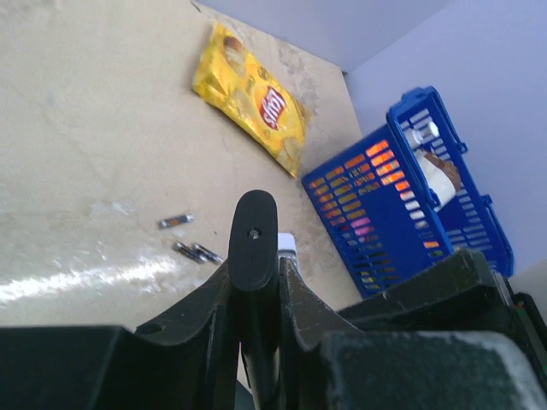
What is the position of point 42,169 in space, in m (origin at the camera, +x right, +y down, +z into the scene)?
(-0.232, -0.037, 0.323)

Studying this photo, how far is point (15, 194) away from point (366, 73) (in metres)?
0.82

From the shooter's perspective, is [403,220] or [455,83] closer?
[403,220]

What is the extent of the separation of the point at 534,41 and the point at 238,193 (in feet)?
2.12

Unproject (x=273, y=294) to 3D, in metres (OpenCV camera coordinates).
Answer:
(-0.002, 0.027, 0.102)

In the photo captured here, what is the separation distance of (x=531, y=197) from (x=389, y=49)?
478 millimetres

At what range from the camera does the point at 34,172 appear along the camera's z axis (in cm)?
31.7

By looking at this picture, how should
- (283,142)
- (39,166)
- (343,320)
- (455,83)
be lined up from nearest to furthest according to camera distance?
1. (343,320)
2. (39,166)
3. (283,142)
4. (455,83)

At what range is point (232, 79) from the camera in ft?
1.64

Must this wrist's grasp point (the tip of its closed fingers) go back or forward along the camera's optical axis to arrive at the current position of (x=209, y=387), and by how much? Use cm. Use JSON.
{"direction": "back", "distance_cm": 6.9}

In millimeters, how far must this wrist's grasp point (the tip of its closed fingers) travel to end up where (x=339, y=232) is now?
462

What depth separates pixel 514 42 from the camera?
66.0 cm

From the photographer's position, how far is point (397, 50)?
32.48 inches

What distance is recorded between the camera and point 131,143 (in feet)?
1.30

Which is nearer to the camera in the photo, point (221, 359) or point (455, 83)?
point (221, 359)

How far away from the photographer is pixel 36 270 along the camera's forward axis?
296 mm

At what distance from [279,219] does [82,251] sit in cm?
28.6

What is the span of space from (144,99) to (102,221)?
174mm

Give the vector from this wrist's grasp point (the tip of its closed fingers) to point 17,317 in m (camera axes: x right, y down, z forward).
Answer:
(-0.212, 0.068, 0.129)

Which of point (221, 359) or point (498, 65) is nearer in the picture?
point (221, 359)

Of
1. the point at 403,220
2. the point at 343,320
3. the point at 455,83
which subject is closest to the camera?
the point at 343,320

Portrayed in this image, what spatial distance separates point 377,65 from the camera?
86.3 centimetres

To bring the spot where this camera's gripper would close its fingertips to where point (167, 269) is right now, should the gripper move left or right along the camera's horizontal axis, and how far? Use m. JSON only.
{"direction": "left", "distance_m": 0.119}

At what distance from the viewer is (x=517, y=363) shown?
32mm

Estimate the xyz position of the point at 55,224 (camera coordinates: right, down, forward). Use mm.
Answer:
(-214, 16, 317)

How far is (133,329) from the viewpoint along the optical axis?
0.34 m

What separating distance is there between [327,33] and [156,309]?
66.5 cm
